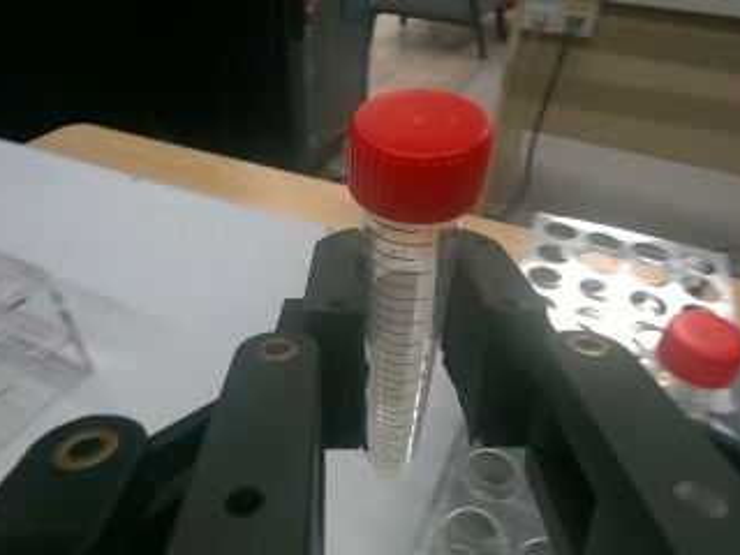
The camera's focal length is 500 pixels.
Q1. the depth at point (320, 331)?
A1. It's 7.7cm away.

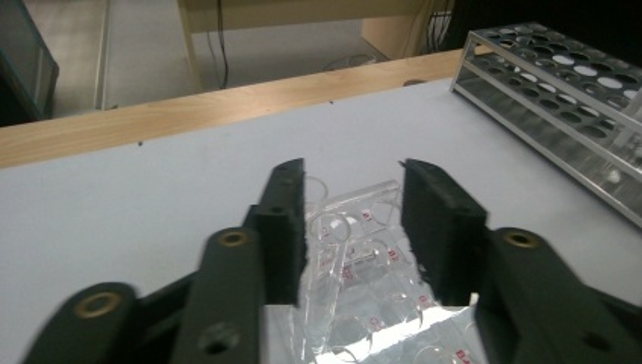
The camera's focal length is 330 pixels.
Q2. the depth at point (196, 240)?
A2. It's 23.0cm away.

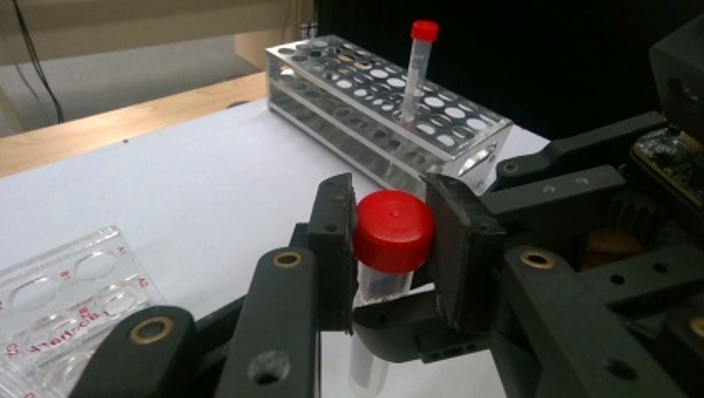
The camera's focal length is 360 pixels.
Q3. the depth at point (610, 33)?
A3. It's 76.7cm away.

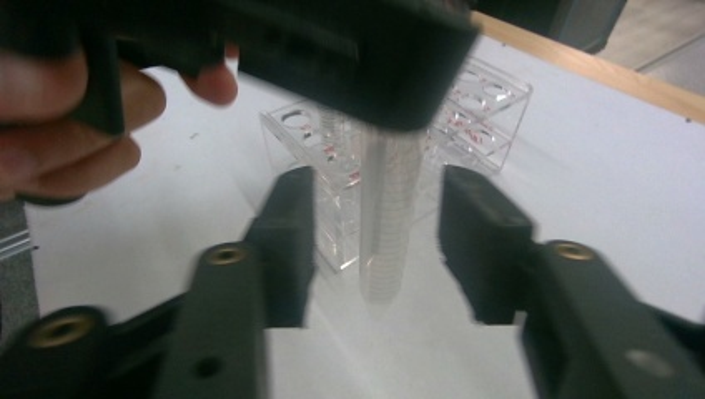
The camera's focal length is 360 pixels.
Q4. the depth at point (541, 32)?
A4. It's 132.3cm away.

